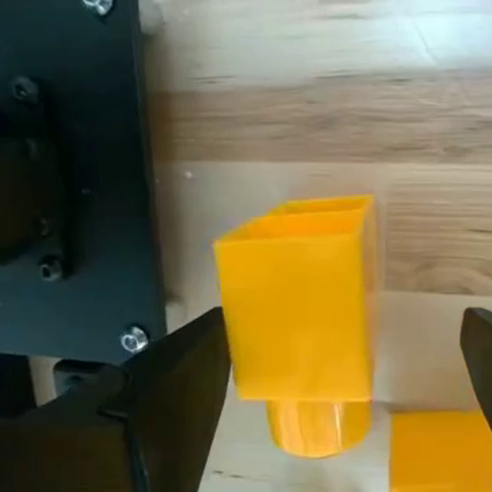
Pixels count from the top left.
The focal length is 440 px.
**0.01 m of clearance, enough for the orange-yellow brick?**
Nope

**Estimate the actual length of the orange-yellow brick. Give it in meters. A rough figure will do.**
0.07 m

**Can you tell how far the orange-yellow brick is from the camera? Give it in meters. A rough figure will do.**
0.09 m

